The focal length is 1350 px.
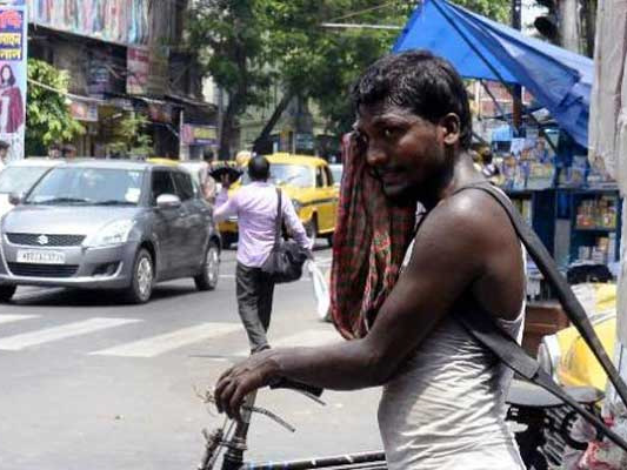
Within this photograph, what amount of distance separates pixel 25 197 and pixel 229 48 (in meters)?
31.7

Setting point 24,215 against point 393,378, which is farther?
point 24,215

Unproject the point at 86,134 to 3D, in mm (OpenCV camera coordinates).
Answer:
(-6814, -3019, 40705)

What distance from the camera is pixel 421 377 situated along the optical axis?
2.70 metres

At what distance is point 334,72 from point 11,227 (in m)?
32.6

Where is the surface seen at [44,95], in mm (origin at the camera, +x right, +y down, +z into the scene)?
(-6455, -3341, 32511)

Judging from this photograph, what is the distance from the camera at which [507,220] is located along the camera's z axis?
2.68 meters

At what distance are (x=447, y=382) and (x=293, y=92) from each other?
46.1 m

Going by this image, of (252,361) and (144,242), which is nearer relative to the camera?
(252,361)

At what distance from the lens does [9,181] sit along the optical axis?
19.2 metres

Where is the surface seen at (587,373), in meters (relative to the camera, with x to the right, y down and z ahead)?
(1.24, 0.63, 6.12)

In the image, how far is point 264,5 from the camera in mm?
46095

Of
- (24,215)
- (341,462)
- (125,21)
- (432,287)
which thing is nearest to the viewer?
(432,287)

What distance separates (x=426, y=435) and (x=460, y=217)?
1.45 ft

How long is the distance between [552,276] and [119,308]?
12.4 meters

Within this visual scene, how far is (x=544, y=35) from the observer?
16.4 m

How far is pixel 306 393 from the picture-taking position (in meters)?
3.30

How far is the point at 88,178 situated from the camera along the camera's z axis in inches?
641

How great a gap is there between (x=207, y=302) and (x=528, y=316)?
281 inches

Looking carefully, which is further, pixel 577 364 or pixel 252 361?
pixel 577 364

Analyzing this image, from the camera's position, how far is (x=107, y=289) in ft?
51.9

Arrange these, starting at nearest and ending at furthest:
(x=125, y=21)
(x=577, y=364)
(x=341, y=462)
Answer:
(x=341, y=462) → (x=577, y=364) → (x=125, y=21)

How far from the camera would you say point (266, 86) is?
48.6 metres
